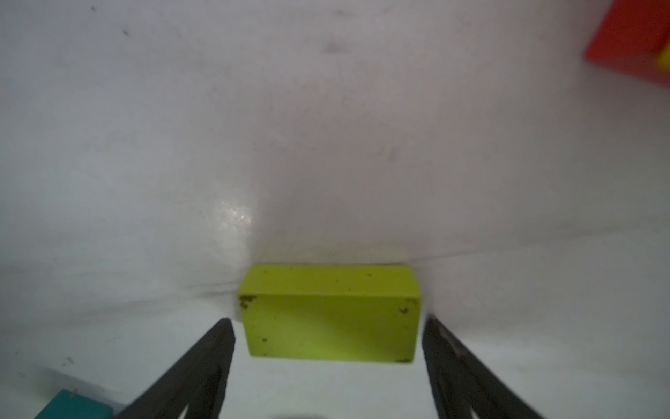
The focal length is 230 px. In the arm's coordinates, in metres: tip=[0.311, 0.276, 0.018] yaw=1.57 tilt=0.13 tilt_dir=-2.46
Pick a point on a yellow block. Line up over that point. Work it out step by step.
Yellow block: pixel (317, 311)
Going straight down, the gripper lands at: (324, 332)
Error right in the picture ≈ -0.002 m
Error up in the picture ≈ 0.020 m
Picture right, in the arm's axes = (cos(yaw), sin(yaw)) = (cos(1.57), sin(1.57)) = (0.001, 1.000)
Picture up, in the arm's axes = (-sin(yaw), cos(yaw)) = (-1.000, 0.001)
Move = error right · picture right + error up · picture up = -0.002 · (0.001, 1.000) + 0.020 · (-1.000, 0.001) = (-0.020, -0.002) m
Goal = tip + move = (0.311, 0.276) + (-0.020, -0.002) = (0.291, 0.274) m
Distance to move = √((-0.020)² + (-0.002)²) = 0.02010 m
Lined up before moving (within 0.02 m)? 0.02010 ≥ 0.02, so no
